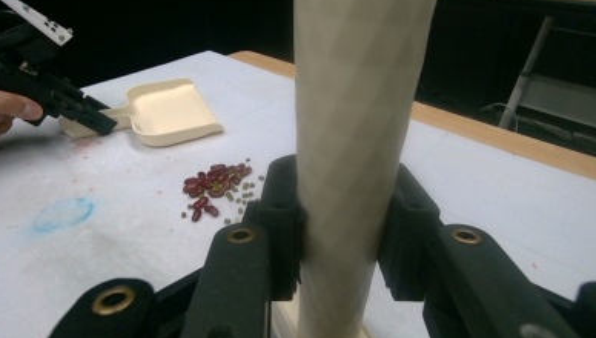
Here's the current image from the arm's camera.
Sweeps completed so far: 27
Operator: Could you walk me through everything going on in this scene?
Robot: A black gripper holds a pale, cylindrical handle upright in front of the camera, over a white tabletop with a wooden edge. Dark red beans and smaller green ones lie in a loose pile on the table. On the left, a hand is next to a second black gripper that holds a cream-coloured dustpan.
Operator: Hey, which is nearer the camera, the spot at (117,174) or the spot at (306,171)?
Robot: The spot at (306,171).
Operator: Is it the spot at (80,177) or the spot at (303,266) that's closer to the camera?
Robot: The spot at (303,266).
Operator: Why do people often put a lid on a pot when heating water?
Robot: A lid keeps the heat in, so the water boils faster.
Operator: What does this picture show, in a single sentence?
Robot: It shows a gripper holding a pale cylindrical handle above a white table, with scattered beans and a dustpan nearby.
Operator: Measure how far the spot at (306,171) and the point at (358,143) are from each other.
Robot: Roughly 15 mm.
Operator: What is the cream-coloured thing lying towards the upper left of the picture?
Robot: A small dustpan
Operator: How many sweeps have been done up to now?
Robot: 27 sweeps
